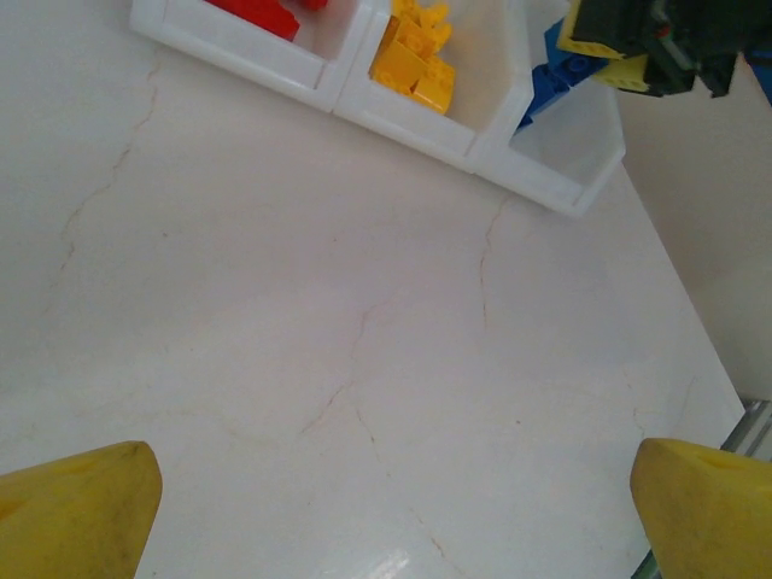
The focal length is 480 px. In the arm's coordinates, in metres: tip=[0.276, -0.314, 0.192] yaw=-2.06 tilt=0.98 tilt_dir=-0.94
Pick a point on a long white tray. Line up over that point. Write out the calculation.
Long white tray: pixel (404, 118)
Spot straight below the gripper: (202, 479)
Gap right in the image ~ 0.092 m
Gap up in the image ~ 0.228 m
Image right, in the arm's axes = (cos(yaw), sin(yaw)) = (cos(-2.06), sin(-2.06)) = (-0.470, -0.883)
Image up, in the arm's axes = (-sin(yaw), cos(yaw)) = (0.883, -0.470)
Move = gap right * image right + gap up * image up = 0.092 * (-0.470, -0.883) + 0.228 * (0.883, -0.470) = (0.158, -0.188) m
New position = tip + move = (0.276, -0.314) + (0.158, -0.188) = (0.434, -0.502) m
Distance to move = sqrt(0.158**2 + (-0.188)**2) = 0.246 m
Lined up already (within 0.02 m)? 0.246 >= 0.02, so no
